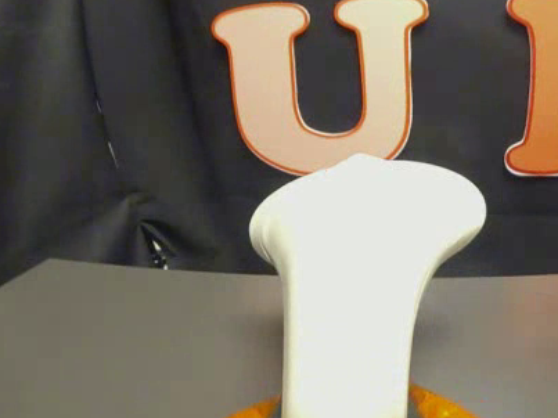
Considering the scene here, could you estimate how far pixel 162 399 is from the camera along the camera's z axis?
0.220 m

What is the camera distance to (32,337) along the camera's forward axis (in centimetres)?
28.4

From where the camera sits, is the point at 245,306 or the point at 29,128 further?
the point at 29,128

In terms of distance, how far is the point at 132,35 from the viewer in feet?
2.365

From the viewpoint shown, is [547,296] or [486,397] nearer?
[486,397]

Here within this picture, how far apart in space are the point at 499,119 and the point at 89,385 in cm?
61.9

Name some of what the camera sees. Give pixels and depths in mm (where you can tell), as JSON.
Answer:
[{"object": "table", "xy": [63, 359], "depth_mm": 257}, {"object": "steamer", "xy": [353, 345]}]

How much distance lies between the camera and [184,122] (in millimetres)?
788

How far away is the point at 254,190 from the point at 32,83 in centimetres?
43.9

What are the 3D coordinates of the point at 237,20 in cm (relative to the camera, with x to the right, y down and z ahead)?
(-7.5, -34.8, 67.4)

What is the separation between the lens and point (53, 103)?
26.39 inches

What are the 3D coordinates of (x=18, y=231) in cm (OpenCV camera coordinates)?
(-40.4, 3.9, 61.9)

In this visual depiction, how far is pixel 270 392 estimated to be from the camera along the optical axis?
22.0 centimetres

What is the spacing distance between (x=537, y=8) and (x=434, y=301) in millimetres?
518

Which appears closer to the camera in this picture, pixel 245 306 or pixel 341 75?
pixel 245 306

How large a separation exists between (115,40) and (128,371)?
2.262 ft

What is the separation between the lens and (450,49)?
22.78 inches

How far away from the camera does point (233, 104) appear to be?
738 mm
